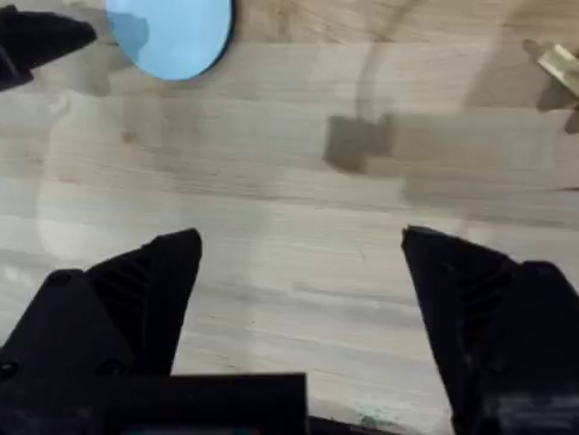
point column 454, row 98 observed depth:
13 inches
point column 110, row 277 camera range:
6 inches
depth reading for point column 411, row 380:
17 inches
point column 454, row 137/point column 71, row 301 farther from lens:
point column 454, row 137
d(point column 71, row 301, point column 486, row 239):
13 inches
